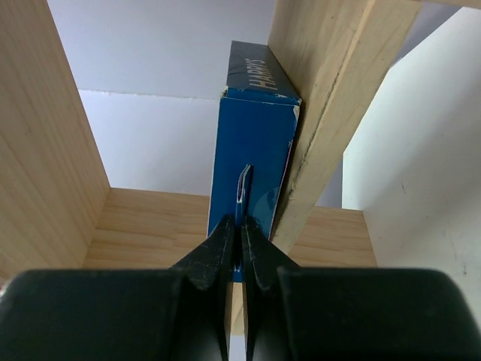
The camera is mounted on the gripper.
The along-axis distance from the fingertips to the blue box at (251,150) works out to 1.1 centimetres.
